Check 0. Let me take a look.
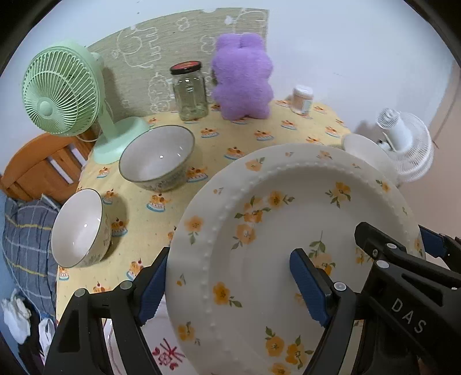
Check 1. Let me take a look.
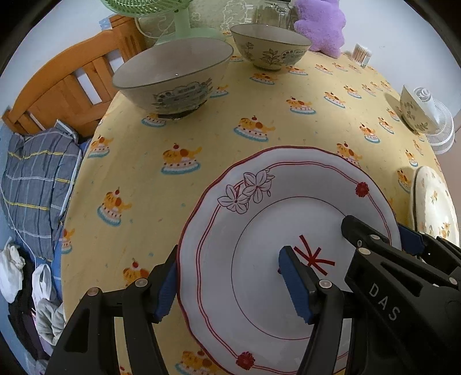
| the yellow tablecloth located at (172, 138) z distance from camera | 0.17 metres |
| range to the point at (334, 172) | 0.12 metres |
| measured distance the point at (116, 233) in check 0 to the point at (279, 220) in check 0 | 0.26 metres |
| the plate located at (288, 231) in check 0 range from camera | 0.13 metres |
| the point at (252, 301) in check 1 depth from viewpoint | 0.11 metres |
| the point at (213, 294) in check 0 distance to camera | 0.09 metres |
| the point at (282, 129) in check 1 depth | 0.18 metres |
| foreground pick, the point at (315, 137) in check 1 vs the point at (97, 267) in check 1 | the point at (97, 267) in check 1 |
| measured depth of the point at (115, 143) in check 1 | 0.17 metres |
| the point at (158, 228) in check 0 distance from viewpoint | 0.25 metres |
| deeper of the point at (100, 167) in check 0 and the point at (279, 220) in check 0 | the point at (100, 167) in check 0 |
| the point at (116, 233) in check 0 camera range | 0.25 metres |
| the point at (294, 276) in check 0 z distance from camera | 0.10 metres |
